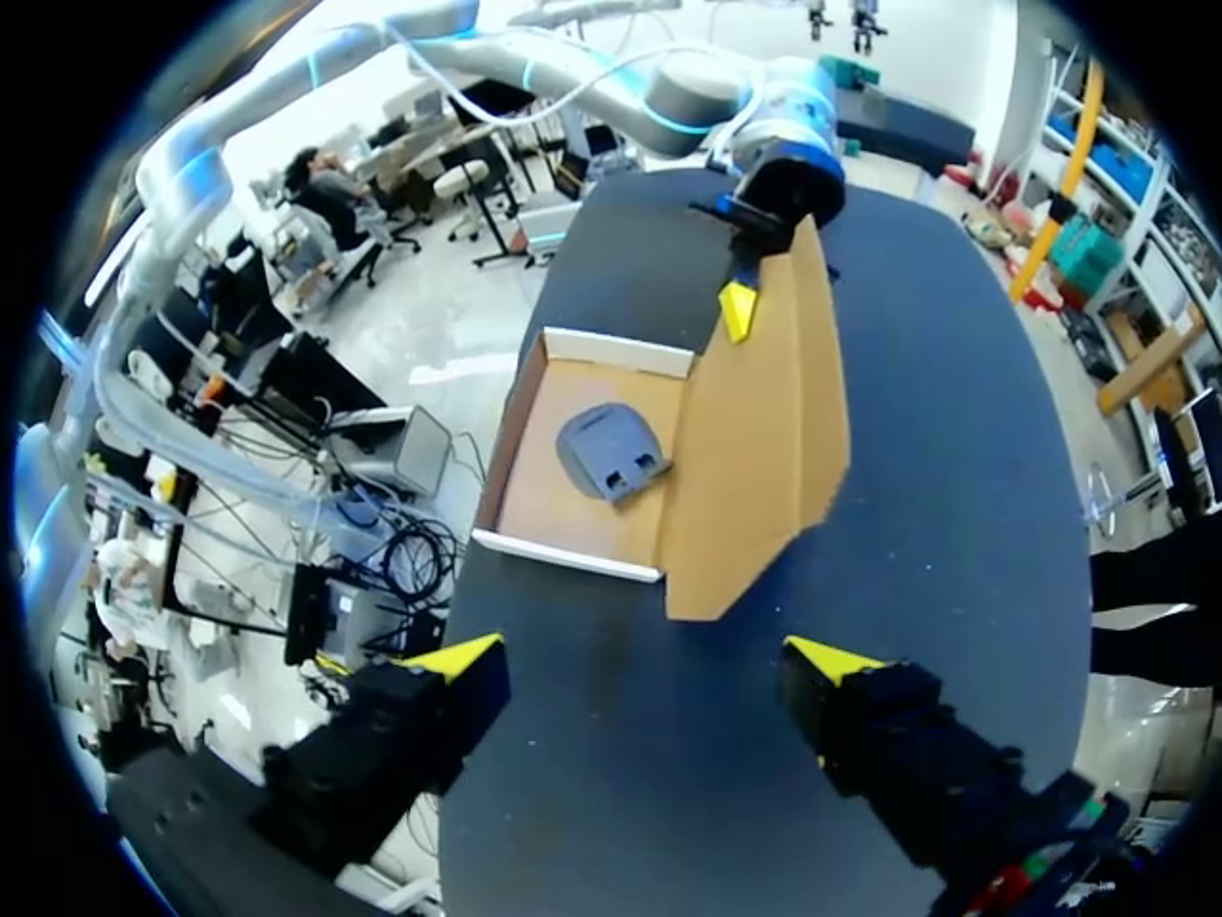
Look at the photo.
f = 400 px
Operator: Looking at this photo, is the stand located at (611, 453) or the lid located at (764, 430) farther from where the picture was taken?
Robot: the stand
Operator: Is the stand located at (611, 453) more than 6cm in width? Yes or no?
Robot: yes
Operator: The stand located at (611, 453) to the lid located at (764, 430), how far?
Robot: ~0.171m
